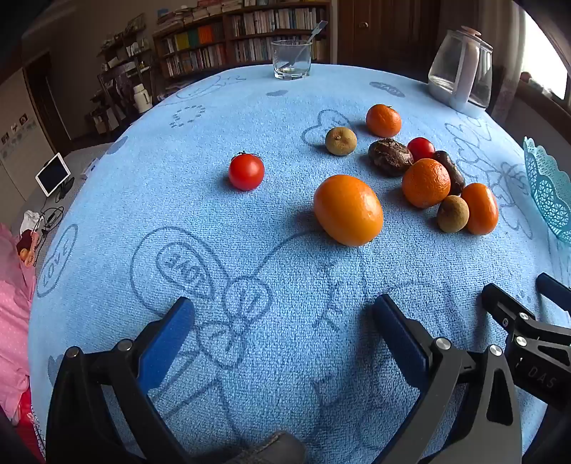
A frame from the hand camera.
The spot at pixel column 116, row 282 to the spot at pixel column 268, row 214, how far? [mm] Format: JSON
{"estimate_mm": 116}
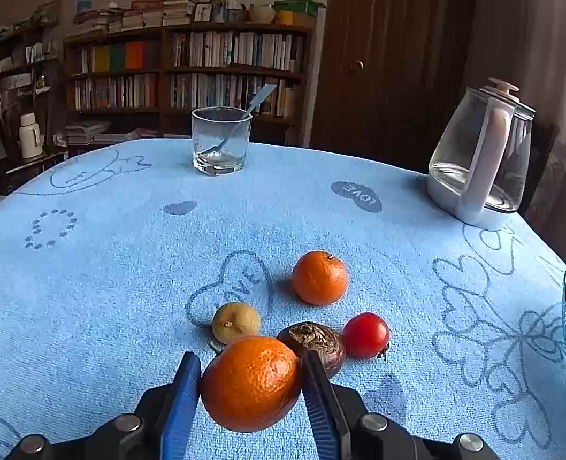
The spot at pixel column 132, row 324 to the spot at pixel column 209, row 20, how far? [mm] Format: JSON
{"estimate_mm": 1848}
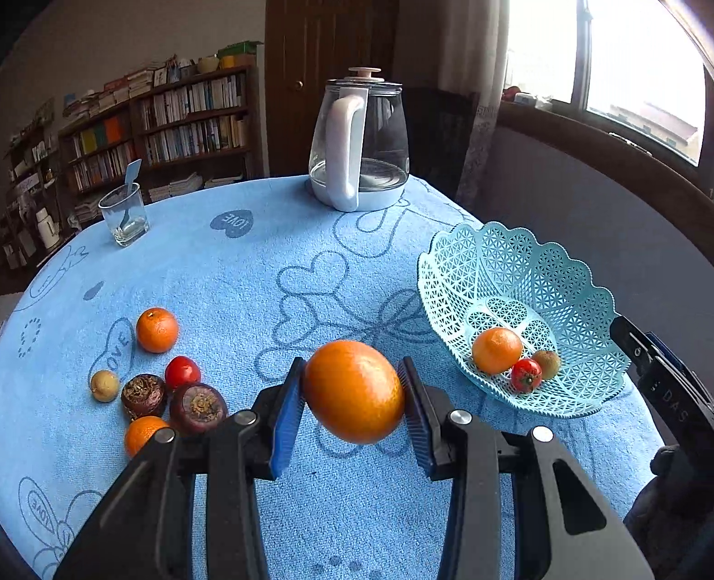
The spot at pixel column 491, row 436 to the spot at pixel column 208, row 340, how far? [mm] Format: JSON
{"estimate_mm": 218}
